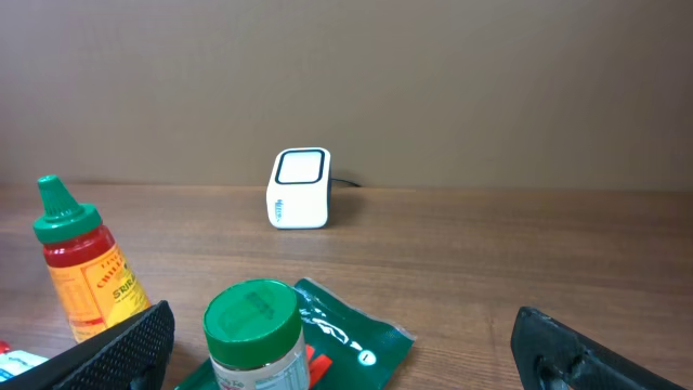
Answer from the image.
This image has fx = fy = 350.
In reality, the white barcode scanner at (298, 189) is 0.093 metres wide.
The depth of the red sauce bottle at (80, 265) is 0.255 metres.
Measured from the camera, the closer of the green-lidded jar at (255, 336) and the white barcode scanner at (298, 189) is the green-lidded jar.
